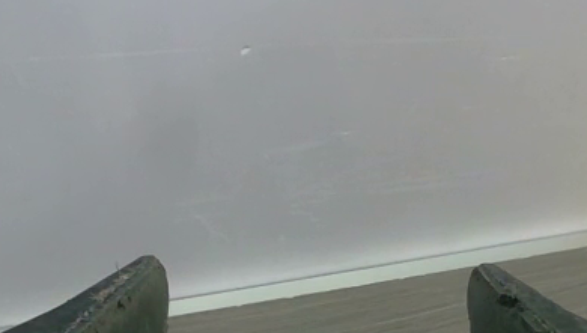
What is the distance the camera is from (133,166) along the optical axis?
442mm

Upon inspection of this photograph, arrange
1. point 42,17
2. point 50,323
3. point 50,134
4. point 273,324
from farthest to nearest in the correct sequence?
point 273,324
point 50,134
point 42,17
point 50,323

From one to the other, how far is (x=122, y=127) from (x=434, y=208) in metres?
0.284

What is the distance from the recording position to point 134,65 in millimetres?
390

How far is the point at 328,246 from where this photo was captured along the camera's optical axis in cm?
56.4

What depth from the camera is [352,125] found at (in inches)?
18.61

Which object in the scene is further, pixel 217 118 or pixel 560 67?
pixel 560 67

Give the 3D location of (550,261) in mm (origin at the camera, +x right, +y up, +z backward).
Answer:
(252, -93, -620)

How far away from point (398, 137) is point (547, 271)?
0.234 m

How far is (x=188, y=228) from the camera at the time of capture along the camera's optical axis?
499mm

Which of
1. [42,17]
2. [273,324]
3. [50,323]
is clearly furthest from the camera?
[273,324]

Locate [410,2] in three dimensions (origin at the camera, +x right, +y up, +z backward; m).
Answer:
(0.075, 0.104, -0.414)

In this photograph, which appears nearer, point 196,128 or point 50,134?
point 50,134

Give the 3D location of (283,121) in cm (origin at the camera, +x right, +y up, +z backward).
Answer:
(-0.6, 3.1, -45.1)

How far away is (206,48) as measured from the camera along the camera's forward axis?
39.6cm

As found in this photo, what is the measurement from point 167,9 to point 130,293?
276 millimetres

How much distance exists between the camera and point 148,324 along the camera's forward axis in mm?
133

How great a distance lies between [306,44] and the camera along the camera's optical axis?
414mm

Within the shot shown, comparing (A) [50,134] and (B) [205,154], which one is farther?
(B) [205,154]

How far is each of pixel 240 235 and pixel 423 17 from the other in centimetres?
22.1

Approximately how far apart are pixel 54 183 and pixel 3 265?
0.283 ft

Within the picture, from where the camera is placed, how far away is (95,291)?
0.122 meters

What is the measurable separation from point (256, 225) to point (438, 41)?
0.650ft
